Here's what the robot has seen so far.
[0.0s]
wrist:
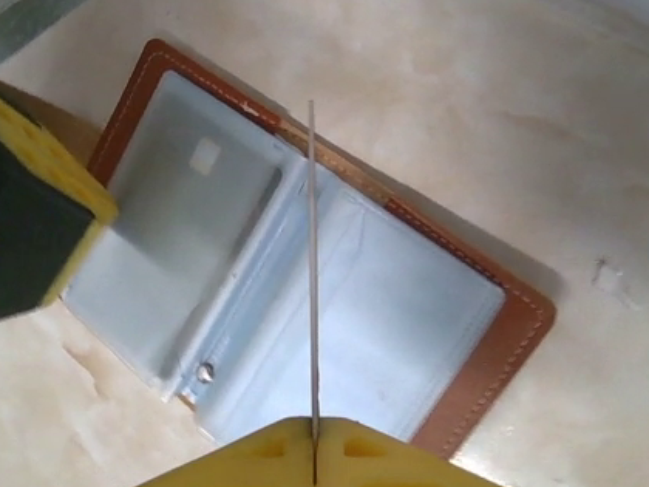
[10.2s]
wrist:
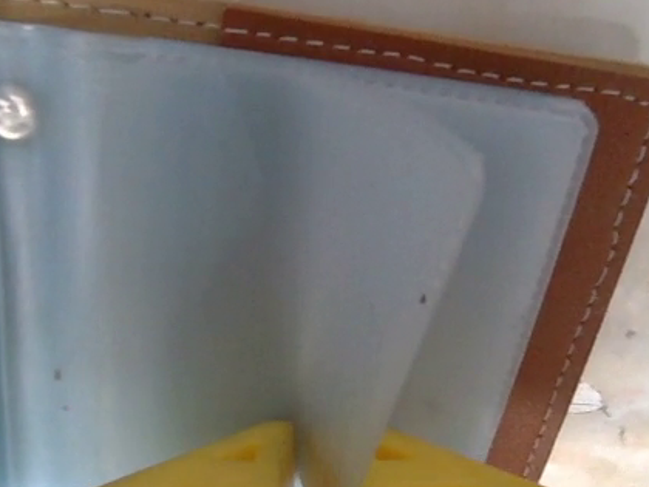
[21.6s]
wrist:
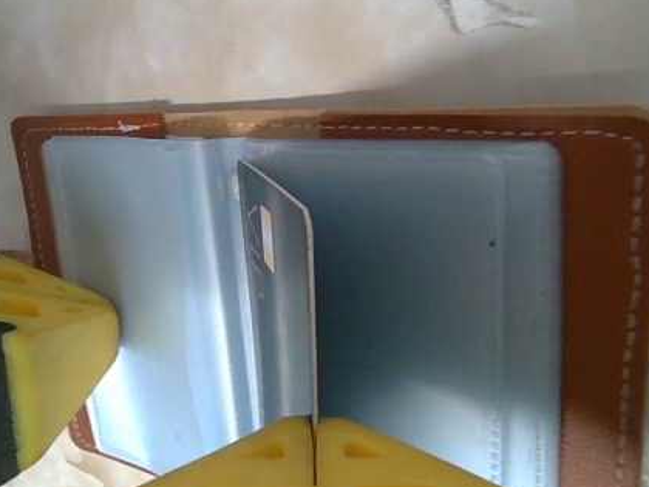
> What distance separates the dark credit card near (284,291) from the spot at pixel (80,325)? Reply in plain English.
Measured point to point, the dark credit card near (284,291) and the spot at pixel (80,325) are 5.5 cm apart.
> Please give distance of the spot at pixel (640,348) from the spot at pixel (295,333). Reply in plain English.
A string stretched from the spot at pixel (640,348) to the spot at pixel (295,333) would measure 6.3 cm.
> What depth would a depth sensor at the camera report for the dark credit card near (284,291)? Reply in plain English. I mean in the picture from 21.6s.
The dark credit card near (284,291) has a depth from the camera of 12.6 cm.
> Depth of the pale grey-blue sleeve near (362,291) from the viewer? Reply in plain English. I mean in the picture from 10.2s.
The camera is separated from the pale grey-blue sleeve near (362,291) by 8.3 cm.
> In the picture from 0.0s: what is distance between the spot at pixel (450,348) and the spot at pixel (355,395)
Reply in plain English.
Measured point to point, the spot at pixel (450,348) and the spot at pixel (355,395) are 3.3 cm apart.
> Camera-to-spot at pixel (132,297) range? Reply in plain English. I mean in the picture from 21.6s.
Seen from the camera, the spot at pixel (132,297) lies at a depth of 16.0 cm.
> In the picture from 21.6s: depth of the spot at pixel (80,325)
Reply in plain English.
Seen from the camera, the spot at pixel (80,325) lies at a depth of 14.6 cm.
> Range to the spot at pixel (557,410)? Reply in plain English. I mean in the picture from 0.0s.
The camera's distance to the spot at pixel (557,410) comes out to 17.9 cm.
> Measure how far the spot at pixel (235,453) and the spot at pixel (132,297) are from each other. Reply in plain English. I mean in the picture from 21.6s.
The spot at pixel (132,297) lies at a distance from the spot at pixel (235,453) of about 9.1 cm.
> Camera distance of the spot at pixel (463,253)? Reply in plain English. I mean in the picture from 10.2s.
Along the camera's viewing axis, the spot at pixel (463,253) is 8.4 cm out.
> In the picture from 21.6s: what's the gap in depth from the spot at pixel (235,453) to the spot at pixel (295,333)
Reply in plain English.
The offset in depth of the spot at pixel (295,333) relative to the spot at pixel (235,453) is 4.7 cm.
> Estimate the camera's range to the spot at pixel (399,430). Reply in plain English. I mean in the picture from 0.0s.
By my estimate, the spot at pixel (399,430) is 19.1 cm from the camera.
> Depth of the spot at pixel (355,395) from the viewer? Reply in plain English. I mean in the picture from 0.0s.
The spot at pixel (355,395) lies at roughly 19.2 cm from the camera.
